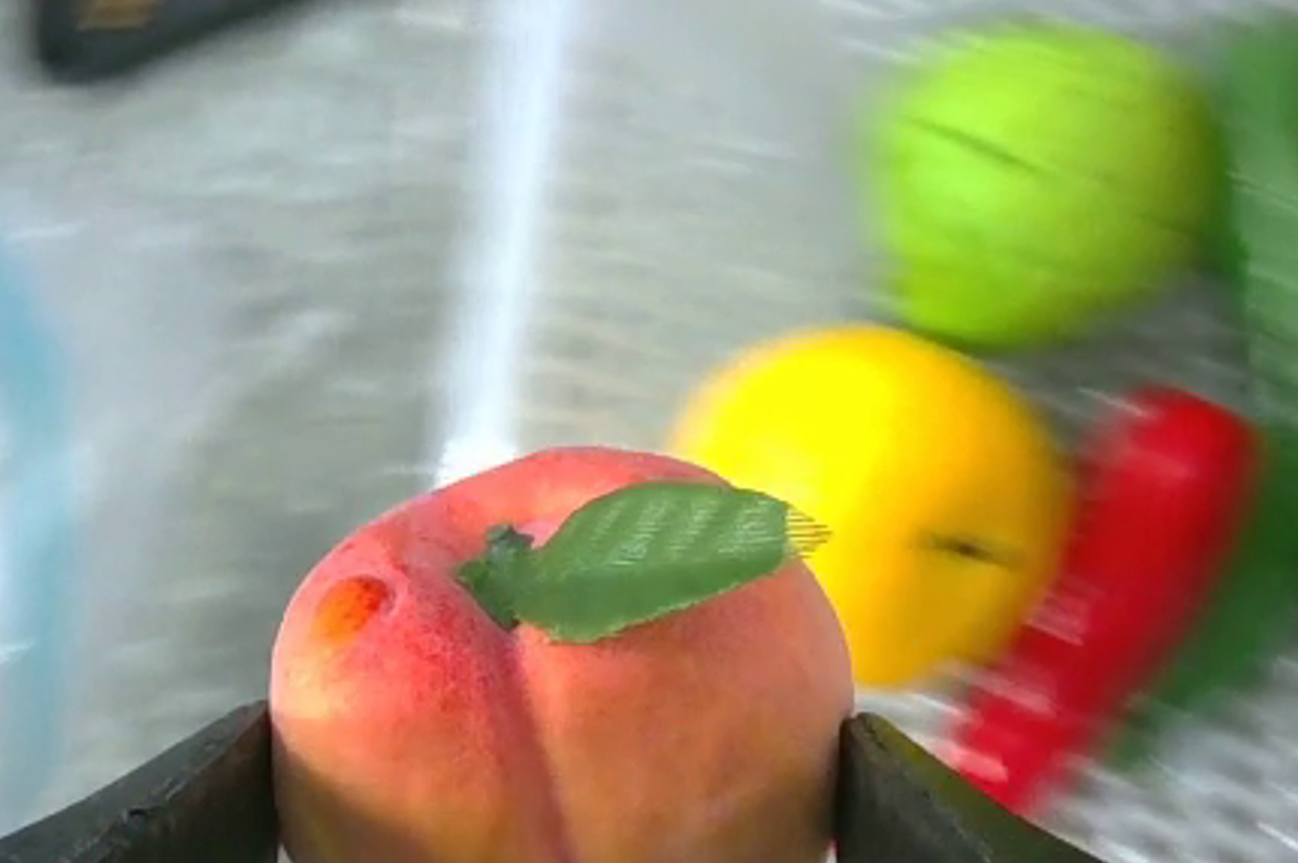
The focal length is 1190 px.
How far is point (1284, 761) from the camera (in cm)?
25.4
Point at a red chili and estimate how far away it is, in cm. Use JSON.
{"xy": [1172, 463], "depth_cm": 24.2}
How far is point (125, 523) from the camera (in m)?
0.49
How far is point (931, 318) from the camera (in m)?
0.25
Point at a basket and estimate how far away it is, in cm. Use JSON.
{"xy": [698, 22], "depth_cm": 26.8}
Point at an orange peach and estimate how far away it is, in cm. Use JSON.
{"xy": [562, 837], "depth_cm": 12.2}
